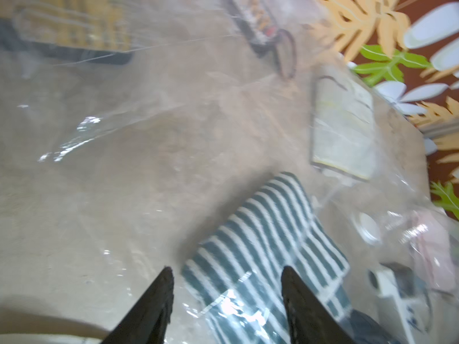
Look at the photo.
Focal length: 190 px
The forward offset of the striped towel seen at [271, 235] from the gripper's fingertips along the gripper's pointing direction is one hundred twelve millimetres.
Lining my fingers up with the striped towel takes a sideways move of fifty millimetres to the right.
